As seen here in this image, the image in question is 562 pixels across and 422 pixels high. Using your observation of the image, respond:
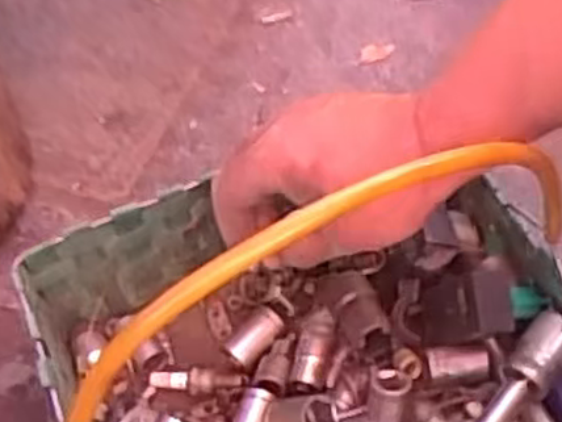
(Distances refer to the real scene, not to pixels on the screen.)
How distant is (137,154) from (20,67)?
0.15 m

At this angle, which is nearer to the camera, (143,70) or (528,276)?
(528,276)

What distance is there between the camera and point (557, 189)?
0.47 metres

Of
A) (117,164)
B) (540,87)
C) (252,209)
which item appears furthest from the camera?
(117,164)

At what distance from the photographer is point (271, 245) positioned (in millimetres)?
385

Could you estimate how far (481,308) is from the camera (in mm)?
527

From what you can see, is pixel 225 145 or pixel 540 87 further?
pixel 225 145

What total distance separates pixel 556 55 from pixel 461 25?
0.40 meters

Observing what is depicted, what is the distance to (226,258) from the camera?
0.38 m

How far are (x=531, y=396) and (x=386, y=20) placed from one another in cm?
40.0

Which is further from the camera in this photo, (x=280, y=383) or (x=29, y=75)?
(x=29, y=75)

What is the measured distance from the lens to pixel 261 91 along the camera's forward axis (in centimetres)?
78.6

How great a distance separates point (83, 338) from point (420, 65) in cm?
35.5

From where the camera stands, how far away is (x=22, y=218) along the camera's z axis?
0.72 meters

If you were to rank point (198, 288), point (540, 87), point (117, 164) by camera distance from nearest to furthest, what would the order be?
point (198, 288)
point (540, 87)
point (117, 164)

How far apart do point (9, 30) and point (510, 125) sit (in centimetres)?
53.6

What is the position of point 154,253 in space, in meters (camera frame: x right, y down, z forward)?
(-0.080, 0.027, 0.618)

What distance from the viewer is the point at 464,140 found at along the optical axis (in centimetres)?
46.2

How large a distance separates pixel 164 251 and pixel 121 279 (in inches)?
1.29

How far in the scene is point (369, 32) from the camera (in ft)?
2.65

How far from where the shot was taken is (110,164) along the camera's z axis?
0.75 m

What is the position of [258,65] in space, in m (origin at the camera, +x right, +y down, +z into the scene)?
(-0.019, -0.120, 0.801)

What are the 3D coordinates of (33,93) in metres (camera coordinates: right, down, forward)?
(-0.199, -0.094, 0.796)
